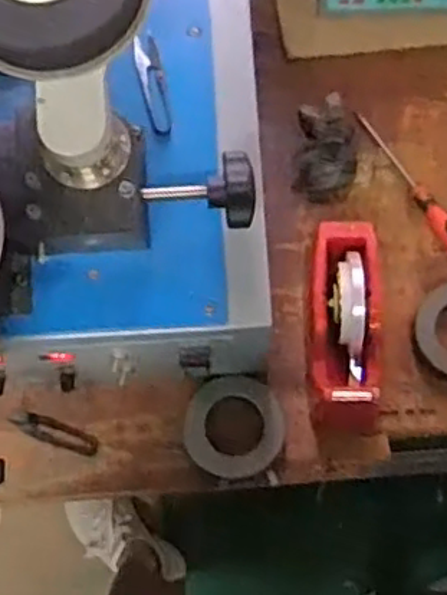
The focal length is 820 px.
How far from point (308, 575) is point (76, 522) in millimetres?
406

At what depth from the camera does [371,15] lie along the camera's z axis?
39.38 inches

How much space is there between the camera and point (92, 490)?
87.4cm

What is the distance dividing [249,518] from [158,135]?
2.937ft

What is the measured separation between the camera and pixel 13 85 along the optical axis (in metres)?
0.752

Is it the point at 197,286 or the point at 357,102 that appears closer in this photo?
the point at 197,286

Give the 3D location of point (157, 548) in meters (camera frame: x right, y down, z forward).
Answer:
(-0.106, 0.402, 1.335)

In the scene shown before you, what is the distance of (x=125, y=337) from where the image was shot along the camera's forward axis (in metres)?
0.728

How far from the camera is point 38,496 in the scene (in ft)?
2.846

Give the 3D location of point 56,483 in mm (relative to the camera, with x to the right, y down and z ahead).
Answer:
(-174, 194, 868)

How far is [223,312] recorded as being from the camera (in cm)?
72.3

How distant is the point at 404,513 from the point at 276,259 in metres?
0.689

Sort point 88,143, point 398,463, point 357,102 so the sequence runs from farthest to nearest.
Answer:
point 398,463, point 357,102, point 88,143

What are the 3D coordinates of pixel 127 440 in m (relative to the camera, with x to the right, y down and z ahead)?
(-0.101, 0.150, 0.872)

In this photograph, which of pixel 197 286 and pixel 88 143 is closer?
pixel 88 143

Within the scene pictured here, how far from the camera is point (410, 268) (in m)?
0.914

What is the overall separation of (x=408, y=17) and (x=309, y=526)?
87.9 cm

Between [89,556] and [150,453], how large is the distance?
0.580 metres

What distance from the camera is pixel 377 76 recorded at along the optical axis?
3.244 ft

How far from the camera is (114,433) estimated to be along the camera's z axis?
881 millimetres

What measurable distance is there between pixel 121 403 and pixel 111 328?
0.179 m

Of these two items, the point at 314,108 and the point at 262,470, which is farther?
the point at 314,108

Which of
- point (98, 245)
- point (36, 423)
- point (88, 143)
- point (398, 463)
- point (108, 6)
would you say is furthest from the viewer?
point (398, 463)
